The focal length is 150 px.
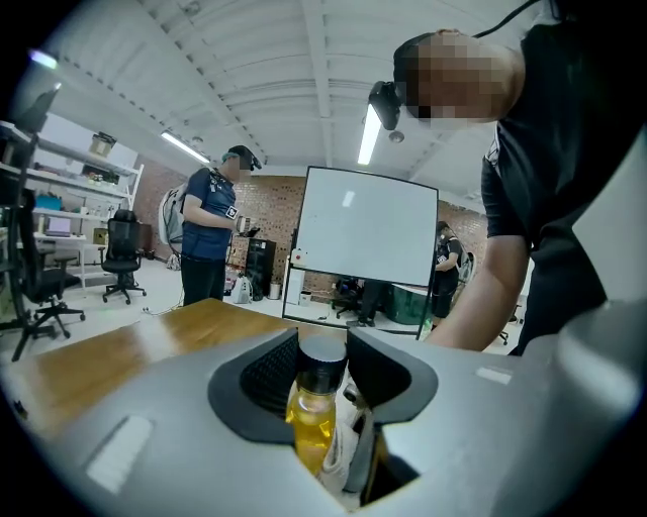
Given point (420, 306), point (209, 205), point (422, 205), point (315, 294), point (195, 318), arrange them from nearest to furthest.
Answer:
1. point (195, 318)
2. point (209, 205)
3. point (422, 205)
4. point (420, 306)
5. point (315, 294)

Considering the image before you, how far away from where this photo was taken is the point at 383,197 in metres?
1.187

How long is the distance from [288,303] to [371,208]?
6.888 feet

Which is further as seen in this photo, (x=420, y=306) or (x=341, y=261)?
(x=420, y=306)

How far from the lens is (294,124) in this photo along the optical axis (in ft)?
6.430

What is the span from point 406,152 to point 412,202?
6.261ft

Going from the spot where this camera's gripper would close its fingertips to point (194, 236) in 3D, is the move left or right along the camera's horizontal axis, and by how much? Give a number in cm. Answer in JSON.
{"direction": "left", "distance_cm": 76.0}

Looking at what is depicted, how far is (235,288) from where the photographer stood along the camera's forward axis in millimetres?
2107

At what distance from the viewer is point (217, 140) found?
2.255 m

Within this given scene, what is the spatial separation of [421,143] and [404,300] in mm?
2607

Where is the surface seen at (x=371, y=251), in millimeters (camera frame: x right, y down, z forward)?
(387, -37, 1199)

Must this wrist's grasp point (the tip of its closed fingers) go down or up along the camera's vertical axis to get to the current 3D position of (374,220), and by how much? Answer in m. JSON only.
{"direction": "up", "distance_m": 0.347}

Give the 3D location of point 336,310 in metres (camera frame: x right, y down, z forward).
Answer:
(0.226, 0.971, 2.640)

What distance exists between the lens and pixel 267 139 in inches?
92.70

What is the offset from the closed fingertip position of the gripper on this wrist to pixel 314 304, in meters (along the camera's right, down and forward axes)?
(-0.168, 0.845, 2.659)

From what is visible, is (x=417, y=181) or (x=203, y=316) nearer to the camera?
(x=203, y=316)

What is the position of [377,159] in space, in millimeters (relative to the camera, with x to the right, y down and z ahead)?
(1060, -1916, 2608)

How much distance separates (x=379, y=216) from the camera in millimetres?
1194

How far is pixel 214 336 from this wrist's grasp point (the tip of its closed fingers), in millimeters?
397

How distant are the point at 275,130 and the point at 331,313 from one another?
10.767 ft

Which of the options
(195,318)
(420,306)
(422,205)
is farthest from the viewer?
(420,306)

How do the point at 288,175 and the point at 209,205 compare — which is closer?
the point at 209,205

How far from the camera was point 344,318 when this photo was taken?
7.666 ft

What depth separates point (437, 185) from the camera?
286.8cm

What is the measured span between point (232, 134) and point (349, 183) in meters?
2.682

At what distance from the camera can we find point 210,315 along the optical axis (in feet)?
1.382

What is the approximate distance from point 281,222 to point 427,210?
2.520 m
